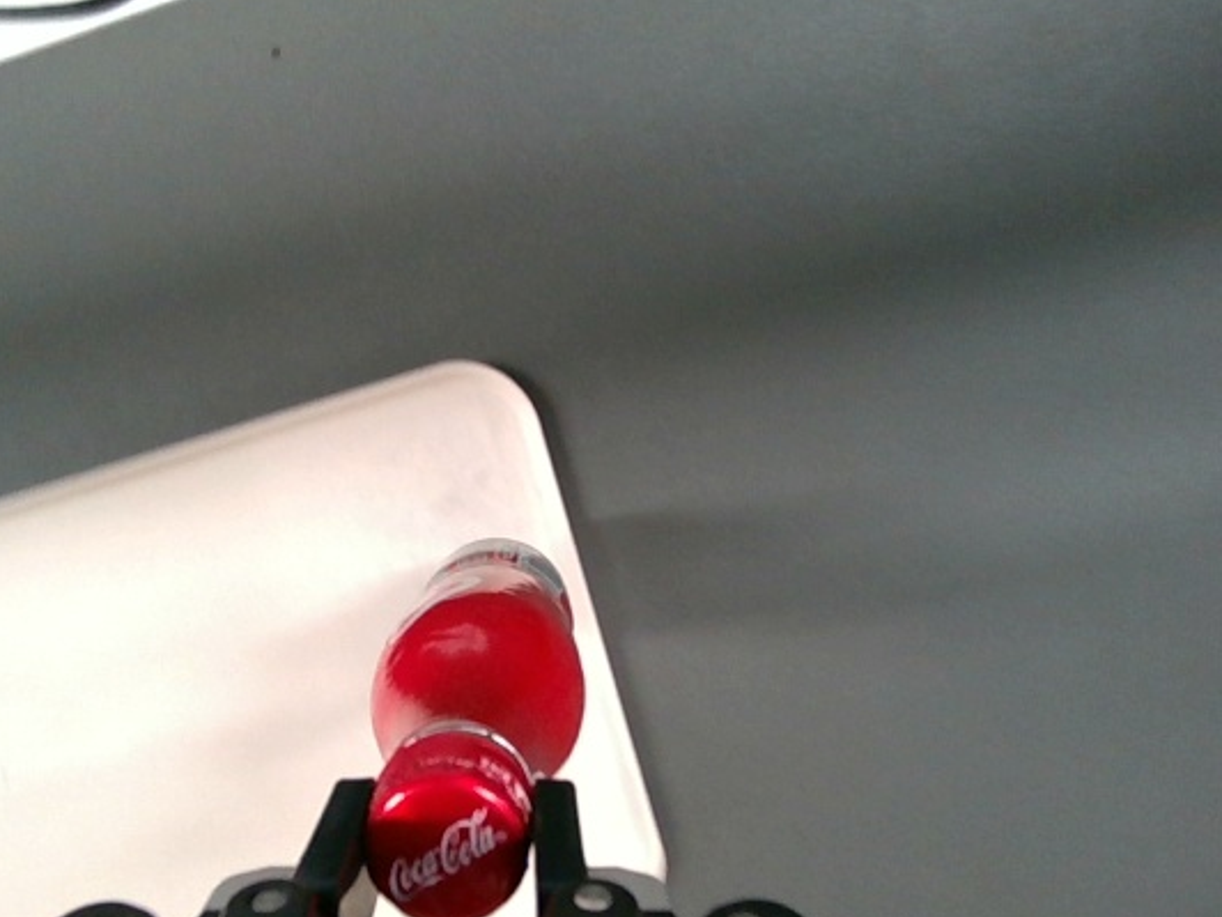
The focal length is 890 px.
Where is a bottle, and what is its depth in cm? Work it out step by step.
Location: (478, 676)
Opposite edges: (374, 729), (577, 733)
Size in pixels = sqrt((577 - 374)^2 + (733 - 729)^2) = 203 px
Actual size ≈ 4.4 cm
Distance from the camera = focal length * actual size / size in pixels = 890 * 4.4 / 203 = 19.3 cm
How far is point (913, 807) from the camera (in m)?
0.388
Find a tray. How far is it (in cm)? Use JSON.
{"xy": [90, 681], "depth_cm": 41.4}
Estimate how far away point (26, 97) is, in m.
0.378
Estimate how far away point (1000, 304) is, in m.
0.355
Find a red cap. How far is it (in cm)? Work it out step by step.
Location: (449, 830)
Opposite edges: (368, 822), (529, 822)
Size in pixels = 529 - 368 = 161 px
Actual size ≈ 2.4 cm
Distance from the camera = focal length * actual size / size in pixels = 890 * 2.4 / 161 = 13.3 cm
